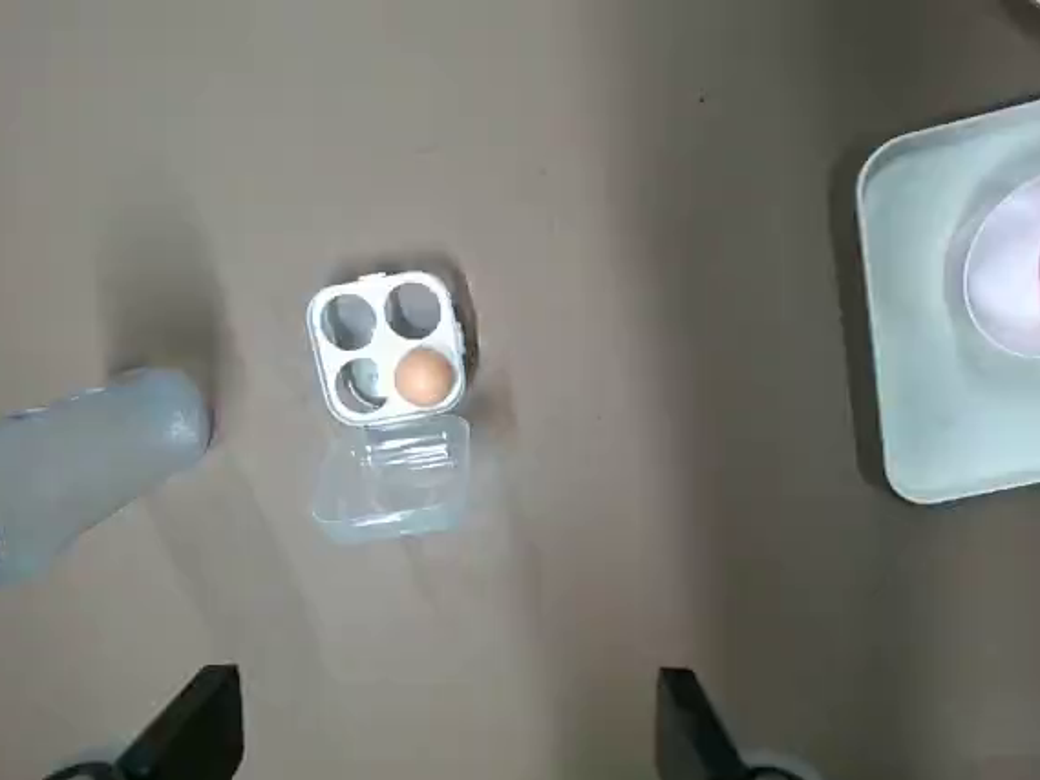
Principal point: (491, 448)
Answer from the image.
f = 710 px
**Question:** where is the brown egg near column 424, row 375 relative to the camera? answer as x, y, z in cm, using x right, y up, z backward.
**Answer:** (-4.5, 5.0, -48.4)

